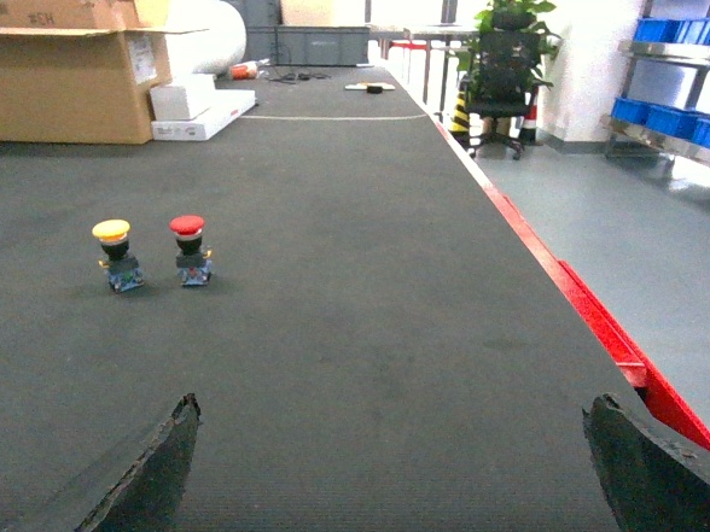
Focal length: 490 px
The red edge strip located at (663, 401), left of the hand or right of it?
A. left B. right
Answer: B.
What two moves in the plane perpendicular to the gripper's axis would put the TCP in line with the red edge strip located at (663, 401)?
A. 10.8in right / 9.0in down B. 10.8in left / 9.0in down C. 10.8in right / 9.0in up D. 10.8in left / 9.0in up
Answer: A.
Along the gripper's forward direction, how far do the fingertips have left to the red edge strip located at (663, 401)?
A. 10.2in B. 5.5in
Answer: A.
